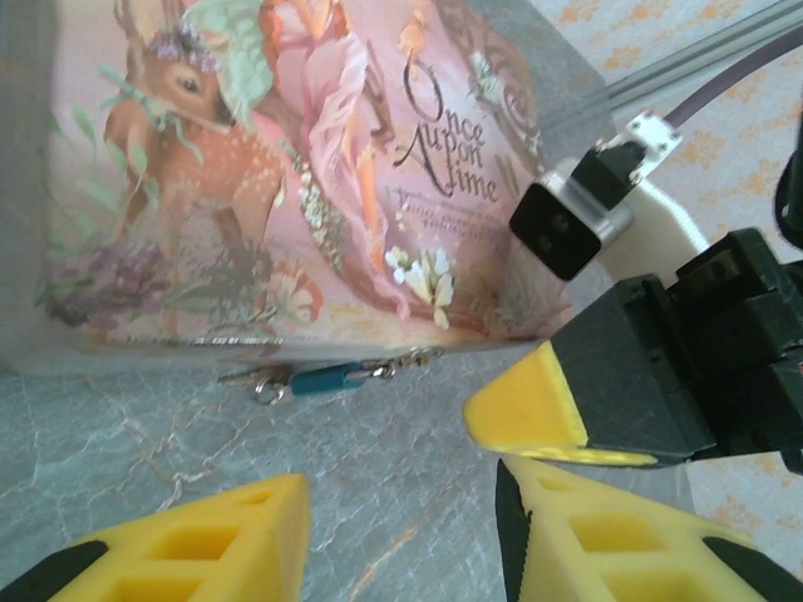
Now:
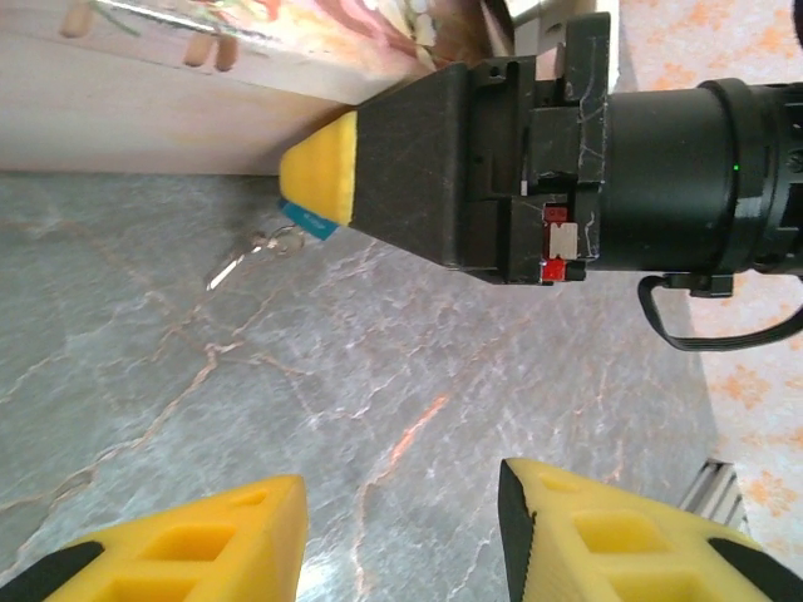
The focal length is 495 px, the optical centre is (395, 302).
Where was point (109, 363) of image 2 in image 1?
[73, 493]
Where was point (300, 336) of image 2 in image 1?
[270, 465]
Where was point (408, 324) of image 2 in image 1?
[382, 451]
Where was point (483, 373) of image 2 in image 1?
[456, 502]
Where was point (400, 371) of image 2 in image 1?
[369, 501]
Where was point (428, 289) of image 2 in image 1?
[406, 415]
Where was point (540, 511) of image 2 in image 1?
on the gripper
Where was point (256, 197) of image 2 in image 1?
hidden
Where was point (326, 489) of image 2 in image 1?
out of view
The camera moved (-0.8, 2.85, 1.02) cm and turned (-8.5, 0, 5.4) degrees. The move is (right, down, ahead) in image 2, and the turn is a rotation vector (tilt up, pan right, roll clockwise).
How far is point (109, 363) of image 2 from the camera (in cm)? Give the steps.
Same point in image 1: (73, 493)
Lens distortion: small
Without the rotation = (73, 493) rotated by (8.5, 0, -5.4) degrees = (104, 440)
Shift in y = 440 - 363 = 77 px
Pixels from centre = 440 - 302 = 138 px
Depth = (focal length · move down - pixels from centre · move ahead) / shift = (495 · 2.85 - 138 · 1.02) / 77 = (1410.75 - 140.76) / 77 = 1269.99 / 77 = 16.5 cm
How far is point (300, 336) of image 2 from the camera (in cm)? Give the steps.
Same point in image 1: (270, 465)
Lens distortion: small
Without the rotation = (270, 465) rotated by (8.5, 0, -5.4) degrees = (287, 397)
Shift in y = 397 - 336 = 61 px
Pixels from centre = 397 - 302 = 95 px
Depth = (focal length · move down - pixels from centre · move ahead) / shift = (495 · 2.85 - 95 · 1.02) / 61 = (1410.75 - 96.9) / 61 = 1313.85 / 61 = 21.5 cm
